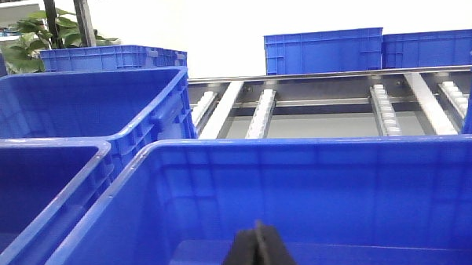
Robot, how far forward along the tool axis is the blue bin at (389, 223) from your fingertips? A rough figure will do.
Something like 33 cm.
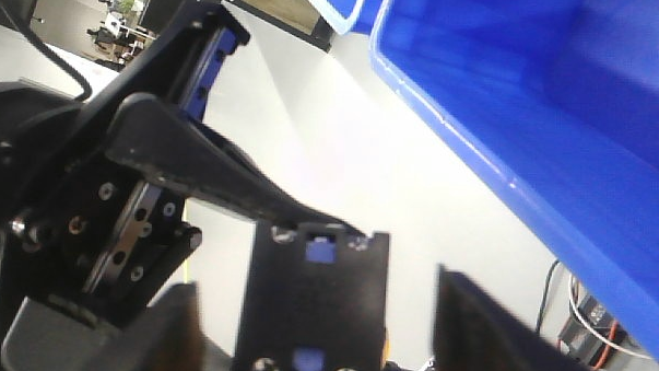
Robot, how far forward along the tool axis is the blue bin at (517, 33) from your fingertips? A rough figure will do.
Something like 35 cm.
